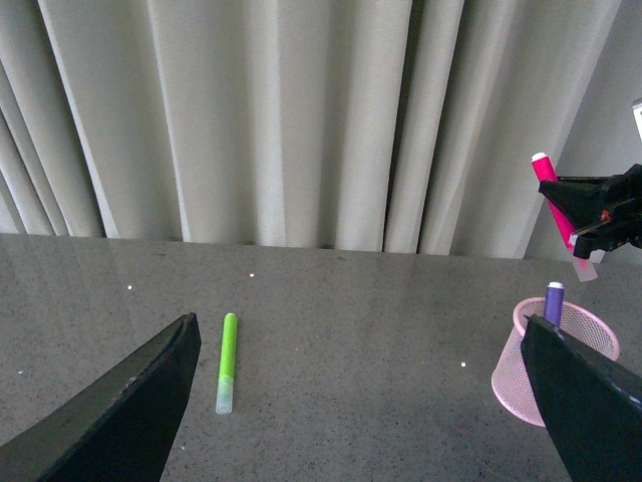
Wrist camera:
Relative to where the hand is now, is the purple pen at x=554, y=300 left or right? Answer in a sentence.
To line up with the purple pen at x=554, y=300, the gripper must shift right.
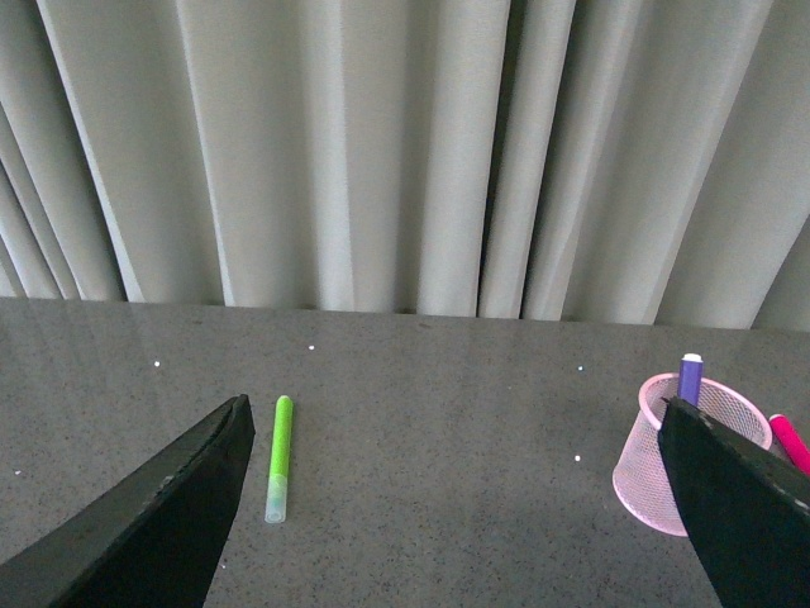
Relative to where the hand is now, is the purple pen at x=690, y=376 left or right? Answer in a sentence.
To line up with the purple pen at x=690, y=376, the gripper must shift right.
